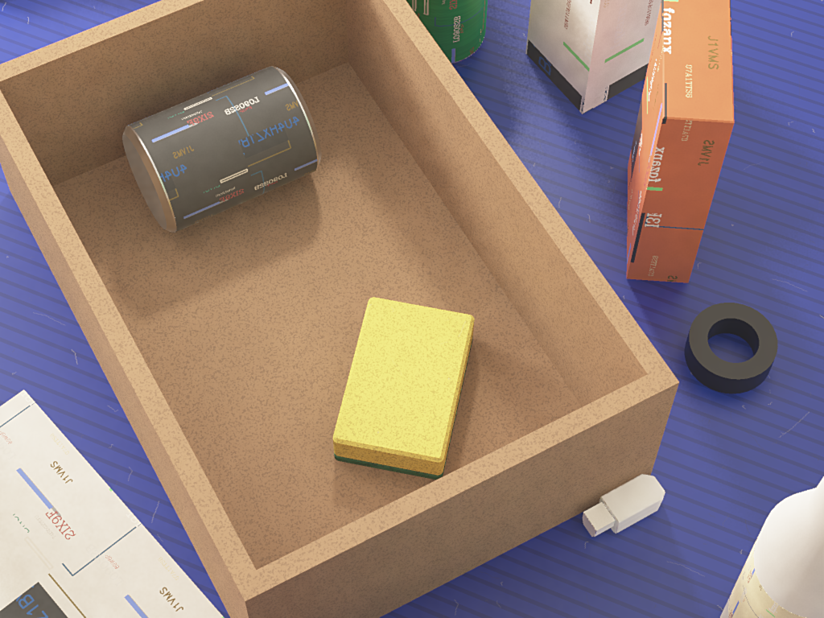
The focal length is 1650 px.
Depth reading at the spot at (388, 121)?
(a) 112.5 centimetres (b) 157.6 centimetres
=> a
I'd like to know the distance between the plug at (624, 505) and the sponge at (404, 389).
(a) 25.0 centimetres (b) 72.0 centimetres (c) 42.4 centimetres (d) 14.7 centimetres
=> d
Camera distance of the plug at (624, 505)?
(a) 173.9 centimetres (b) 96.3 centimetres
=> b
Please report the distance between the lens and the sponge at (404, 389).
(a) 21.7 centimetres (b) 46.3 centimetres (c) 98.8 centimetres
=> c
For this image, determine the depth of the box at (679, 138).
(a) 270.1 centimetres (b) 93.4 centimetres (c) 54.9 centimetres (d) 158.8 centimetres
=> b
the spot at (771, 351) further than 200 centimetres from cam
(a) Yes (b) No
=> b
